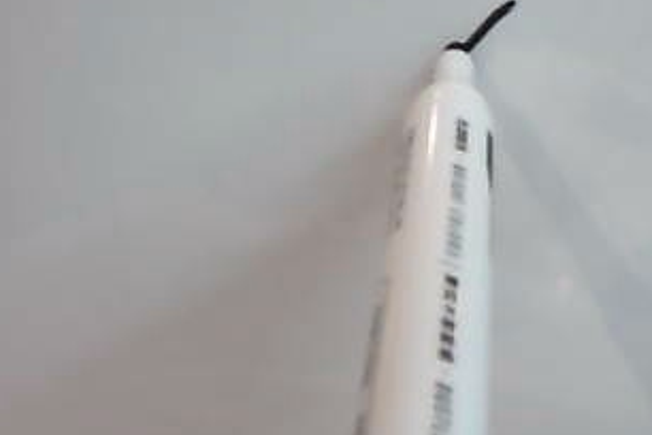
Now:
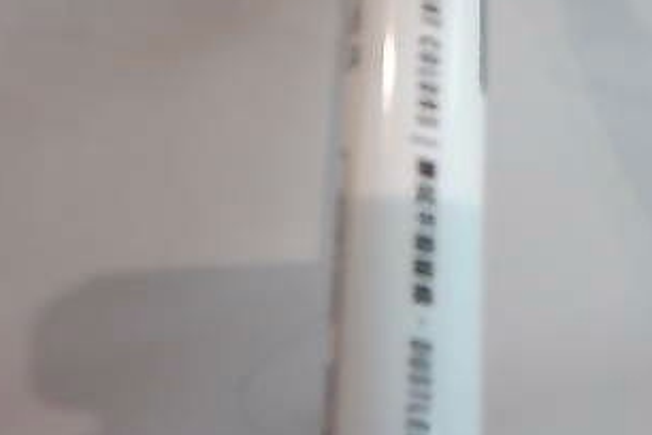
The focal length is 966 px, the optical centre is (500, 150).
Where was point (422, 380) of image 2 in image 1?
moved
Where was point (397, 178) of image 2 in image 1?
moved
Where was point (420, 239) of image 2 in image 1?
moved
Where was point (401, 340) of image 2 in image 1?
moved
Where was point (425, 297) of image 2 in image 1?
moved
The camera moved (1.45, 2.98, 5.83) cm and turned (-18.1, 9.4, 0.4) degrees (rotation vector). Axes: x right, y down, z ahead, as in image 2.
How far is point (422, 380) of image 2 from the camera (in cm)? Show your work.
Same point in image 1: it moved, so can't triangulate
Estimated depth ≈ 8.8 cm
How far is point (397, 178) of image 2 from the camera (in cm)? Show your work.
Same point in image 1: it moved, so can't triangulate
Estimated depth ≈ 8.9 cm
